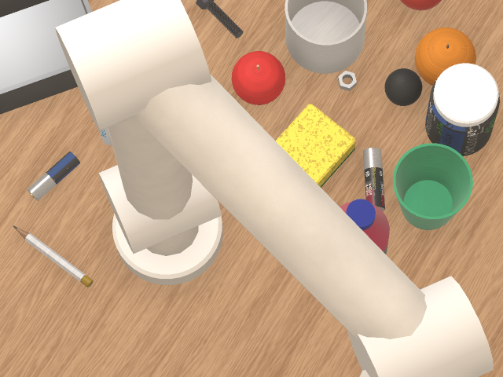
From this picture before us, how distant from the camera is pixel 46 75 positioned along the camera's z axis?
7.135 feet

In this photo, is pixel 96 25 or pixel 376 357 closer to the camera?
pixel 96 25

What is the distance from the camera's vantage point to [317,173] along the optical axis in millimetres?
2159

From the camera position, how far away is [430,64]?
2.171m

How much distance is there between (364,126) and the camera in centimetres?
220.8

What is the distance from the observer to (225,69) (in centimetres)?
223.3

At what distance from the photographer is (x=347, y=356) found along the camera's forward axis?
212.8 cm

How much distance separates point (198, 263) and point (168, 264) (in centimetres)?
3.3

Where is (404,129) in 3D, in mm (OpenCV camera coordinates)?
(174, -67, 2206)

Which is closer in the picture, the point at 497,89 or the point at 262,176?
the point at 262,176

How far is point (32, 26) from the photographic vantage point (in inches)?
88.66

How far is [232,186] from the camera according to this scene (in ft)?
5.307

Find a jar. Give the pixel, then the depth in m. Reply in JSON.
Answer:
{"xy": [463, 108], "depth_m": 2.095}

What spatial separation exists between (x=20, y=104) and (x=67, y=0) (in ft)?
0.460

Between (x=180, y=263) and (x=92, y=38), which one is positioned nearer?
(x=92, y=38)

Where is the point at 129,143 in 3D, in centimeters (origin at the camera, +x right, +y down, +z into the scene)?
(-11.0, -4.1, 173.5)

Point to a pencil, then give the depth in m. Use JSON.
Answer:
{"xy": [55, 258], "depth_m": 2.160}

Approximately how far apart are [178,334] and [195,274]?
7.0 centimetres

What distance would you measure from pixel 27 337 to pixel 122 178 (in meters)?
0.320
